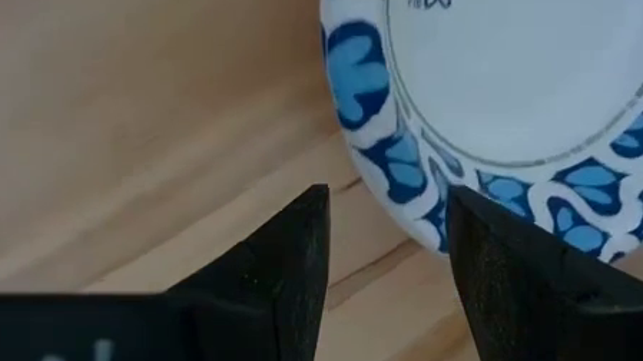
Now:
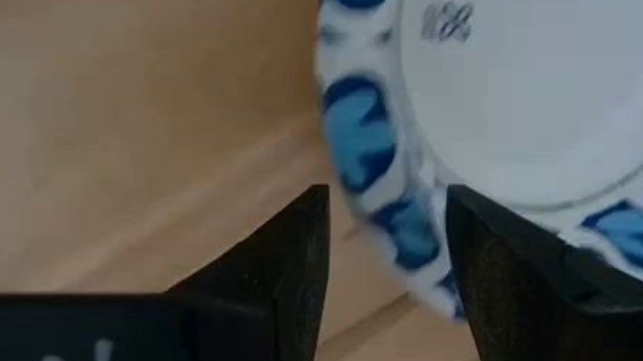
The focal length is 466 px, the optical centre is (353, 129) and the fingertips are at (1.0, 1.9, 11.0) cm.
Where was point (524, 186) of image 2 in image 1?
[503, 144]
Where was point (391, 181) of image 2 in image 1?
[383, 121]
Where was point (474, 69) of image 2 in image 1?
[455, 34]
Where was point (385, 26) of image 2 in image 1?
out of view
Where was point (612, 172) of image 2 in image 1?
[578, 132]
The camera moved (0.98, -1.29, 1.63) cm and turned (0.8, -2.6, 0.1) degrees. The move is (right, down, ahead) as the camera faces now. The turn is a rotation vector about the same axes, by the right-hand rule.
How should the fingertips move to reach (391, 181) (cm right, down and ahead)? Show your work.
In image 1: (383, 121)
Lens distortion: small
Without the rotation = (383, 121) rotated by (-0.8, 2.6, -0.1) degrees = (404, 127)
Shift in y = 127 - 181 = -54 px
Pixels from centre = 127 - 129 = -2 px
Depth = (focal length × move down - pixels from centre × move ahead) / shift = (466 × (-1.29) - (-2) × 1.63) / (-54) = (-601.14 - (-3.26)) / (-54) = -597.88 / (-54) = 11.1 cm
Right of the camera = (x - centre x) × depth / focal length = (391 - 353) × 11.1 / 466 = 0.9 cm
Down from the camera = (y - centre y) × depth / focal length = (181 - 129) × 11.1 / 466 = 1.2 cm
Offset = (right, down, depth) - fingertips = (0.9, 1.2, 11.1) - (1.0, 1.9, 11.0) = (-0.1, -0.7, 0.1) cm
Between the fingers? yes
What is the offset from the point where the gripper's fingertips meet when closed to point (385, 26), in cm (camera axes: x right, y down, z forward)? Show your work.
In image 1: out of view, so can't triangulate
Depth ≈ 9.0 cm
Right of the camera = (x - centre x) × depth / focal length = (385 - 353) × 9.0 / 466 = 0.6 cm
Down from the camera = (y - centre y) × depth / focal length = (26 - 129) × 9.0 / 466 = -2.0 cm
Offset = (right, down, depth) - fingertips = (0.6, -2.0, 9.0) - (1.0, 1.9, 11.0) = (-0.4, -3.9, -2.0) cm
Between the fingers? no
